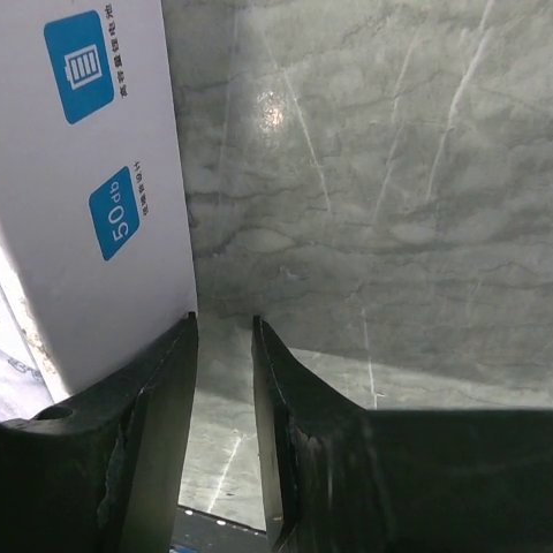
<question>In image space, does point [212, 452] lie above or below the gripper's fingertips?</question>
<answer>Point [212, 452] appears below the gripper's fingertips in the frame.</answer>
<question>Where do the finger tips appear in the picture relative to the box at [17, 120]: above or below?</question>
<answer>In the picture, the finger tips are below the box at [17, 120].</answer>
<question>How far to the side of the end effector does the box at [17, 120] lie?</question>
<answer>Something like 32 mm left.</answer>
